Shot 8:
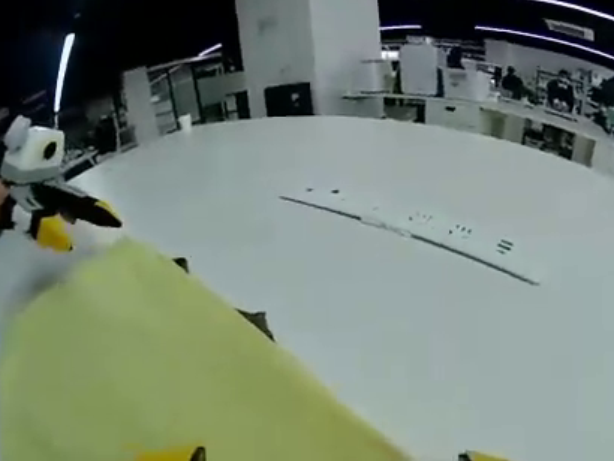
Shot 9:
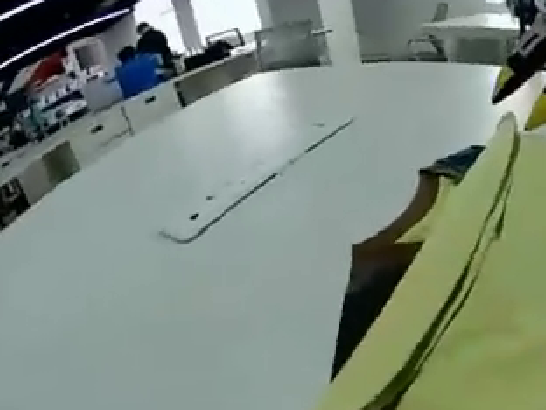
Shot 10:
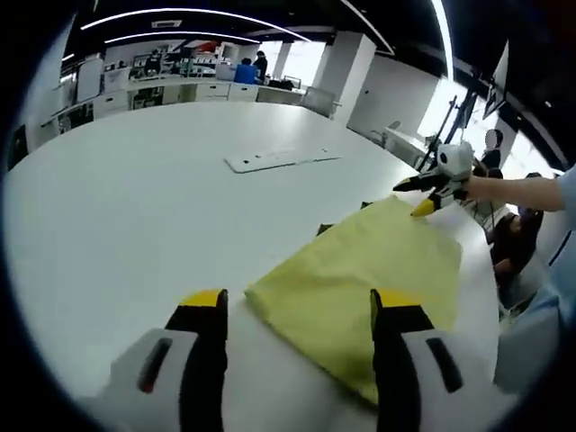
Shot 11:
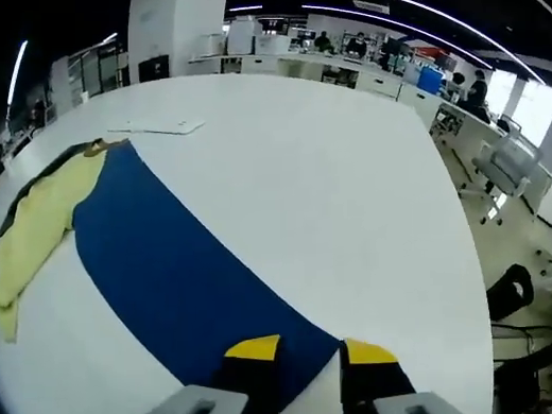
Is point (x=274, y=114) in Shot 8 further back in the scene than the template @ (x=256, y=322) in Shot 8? yes
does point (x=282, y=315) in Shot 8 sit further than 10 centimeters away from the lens yes
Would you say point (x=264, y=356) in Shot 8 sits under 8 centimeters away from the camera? no
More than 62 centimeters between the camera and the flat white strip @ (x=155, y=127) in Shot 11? no
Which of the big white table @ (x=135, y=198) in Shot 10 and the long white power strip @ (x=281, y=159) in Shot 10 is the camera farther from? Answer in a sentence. Measured from the camera, the farther of the big white table @ (x=135, y=198) in Shot 10 and the long white power strip @ (x=281, y=159) in Shot 10 is the long white power strip.
